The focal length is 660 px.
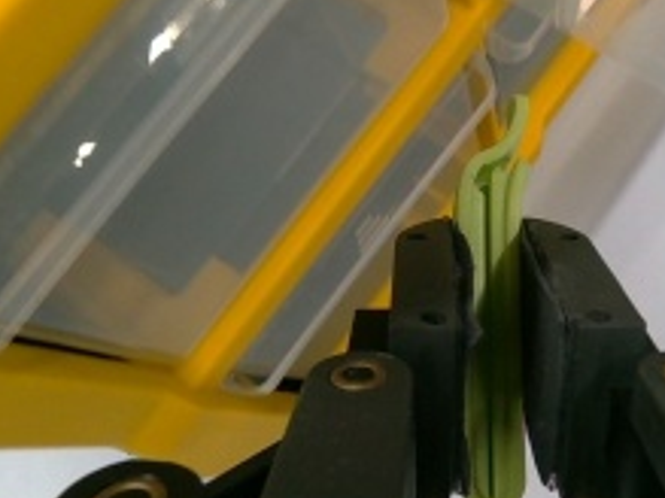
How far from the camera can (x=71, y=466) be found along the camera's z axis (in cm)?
30.3

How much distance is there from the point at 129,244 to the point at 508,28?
0.122 meters

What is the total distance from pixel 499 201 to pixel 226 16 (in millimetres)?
51

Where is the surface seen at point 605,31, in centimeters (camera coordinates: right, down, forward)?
(6.4, -5.1, 14.7)

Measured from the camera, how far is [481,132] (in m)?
0.237

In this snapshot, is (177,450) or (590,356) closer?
(590,356)

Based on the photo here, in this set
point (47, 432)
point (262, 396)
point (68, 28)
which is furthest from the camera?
point (262, 396)

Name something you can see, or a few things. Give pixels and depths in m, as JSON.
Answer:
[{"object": "thin green strip", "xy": [493, 308], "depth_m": 0.100}]

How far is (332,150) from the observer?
6.57 inches

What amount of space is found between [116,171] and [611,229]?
0.208 m

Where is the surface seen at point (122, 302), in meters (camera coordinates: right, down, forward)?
(-0.042, 0.011, 0.145)

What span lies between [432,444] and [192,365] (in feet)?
0.337

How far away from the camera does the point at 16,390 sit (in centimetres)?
12.3

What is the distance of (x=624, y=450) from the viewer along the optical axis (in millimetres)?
73

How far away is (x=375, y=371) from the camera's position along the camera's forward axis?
0.242 ft

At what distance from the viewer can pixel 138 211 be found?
0.134 metres

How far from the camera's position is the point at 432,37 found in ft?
0.557

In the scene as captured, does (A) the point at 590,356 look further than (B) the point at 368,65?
No
